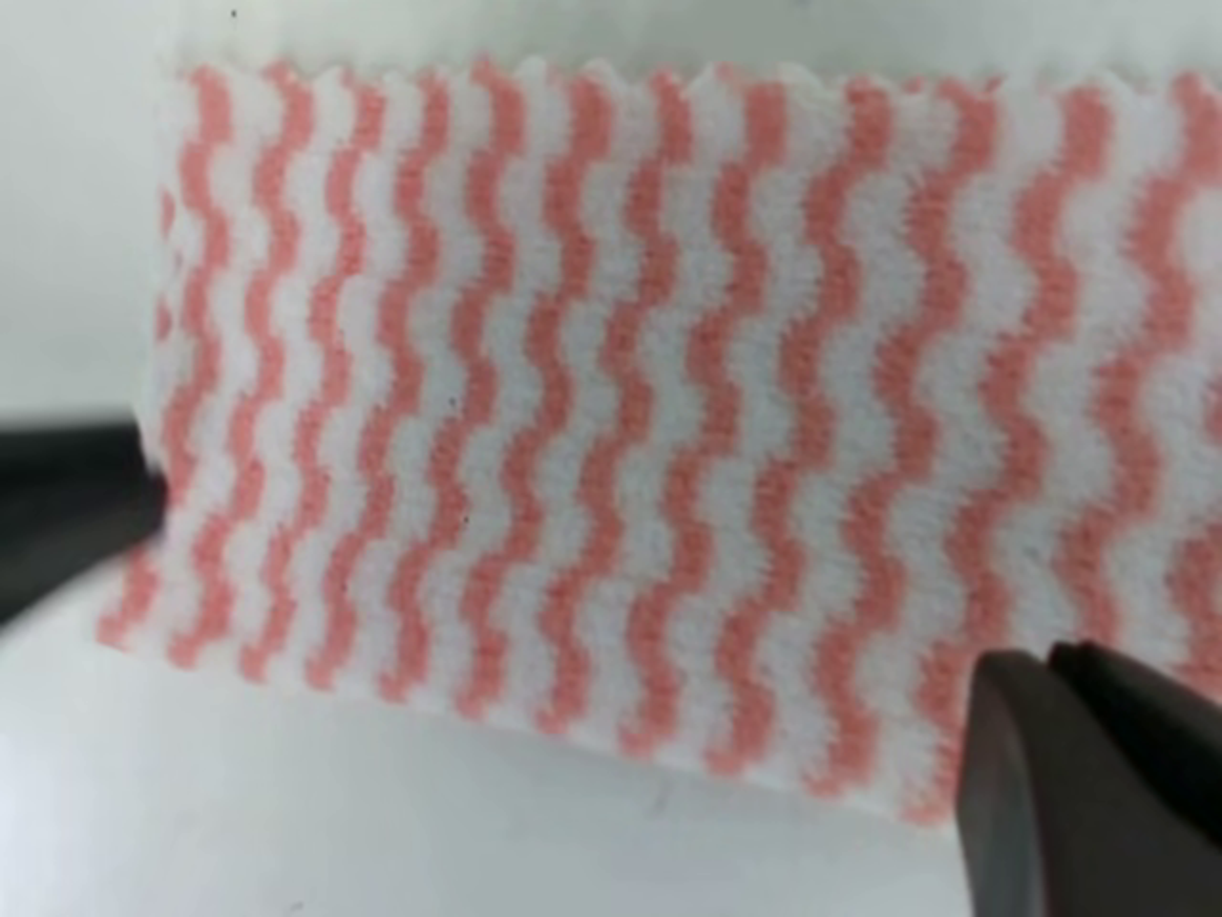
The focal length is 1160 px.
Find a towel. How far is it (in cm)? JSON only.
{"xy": [655, 419], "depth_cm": 17.2}
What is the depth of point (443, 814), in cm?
19.2
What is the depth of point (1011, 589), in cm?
15.5
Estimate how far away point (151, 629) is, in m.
0.21
